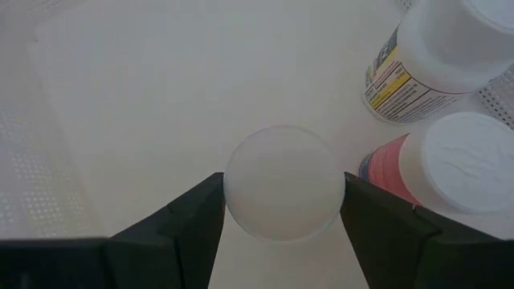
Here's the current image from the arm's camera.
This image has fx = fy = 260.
Express, in the camera's frame, the shift needed to bring the white cap seen at (284,177) to the location of the bottle seen at (446,51): left/right, up/down, forward/back. Answer in millimetres. No need to be exact. Positive means right and down and forward. Return JSON. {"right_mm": 68, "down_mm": -51, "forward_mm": 11}
Given a 100 mm finger opening, is the white cap seen at (284,177) too wide? Return JSON. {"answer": false}
